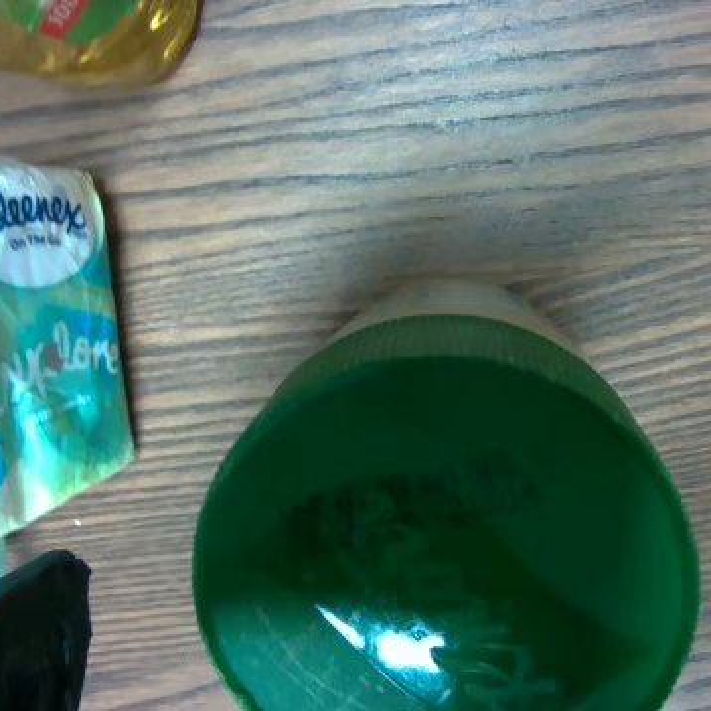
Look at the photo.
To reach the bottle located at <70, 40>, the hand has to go left.
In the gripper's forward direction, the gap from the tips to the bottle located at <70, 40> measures 6 cm.
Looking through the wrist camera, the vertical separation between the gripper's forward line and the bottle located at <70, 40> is 7 cm up.
